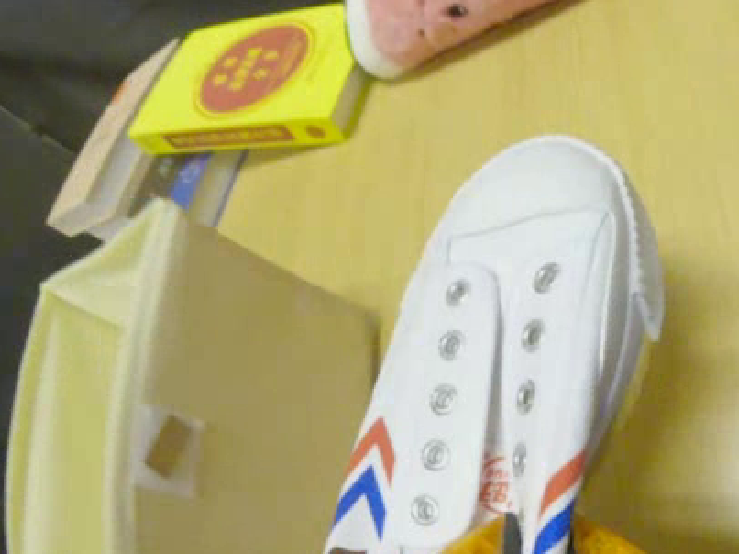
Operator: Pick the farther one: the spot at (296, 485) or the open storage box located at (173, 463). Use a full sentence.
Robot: Between the spot at (296, 485) and the open storage box located at (173, 463), the object deeper in the scene is the spot at (296, 485).
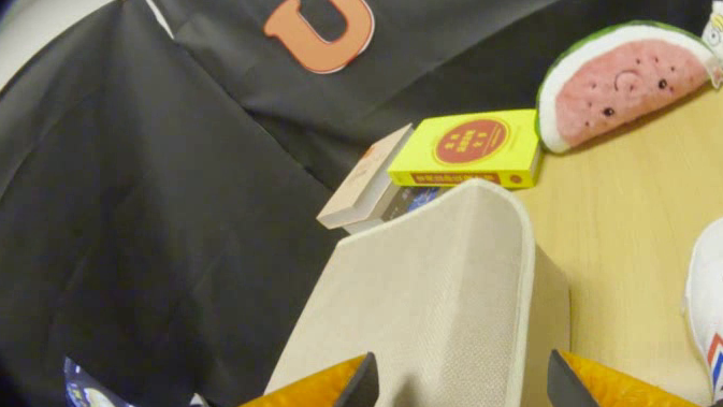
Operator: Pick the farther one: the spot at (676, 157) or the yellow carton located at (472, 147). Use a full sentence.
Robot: Between the spot at (676, 157) and the yellow carton located at (472, 147), the object deeper in the scene is the yellow carton located at (472, 147).
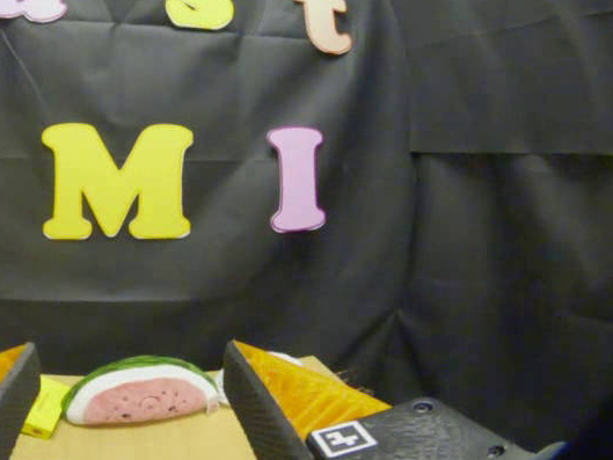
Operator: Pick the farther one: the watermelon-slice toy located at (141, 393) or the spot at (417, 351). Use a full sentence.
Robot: Between the watermelon-slice toy located at (141, 393) and the spot at (417, 351), the object deeper in the scene is the spot at (417, 351).
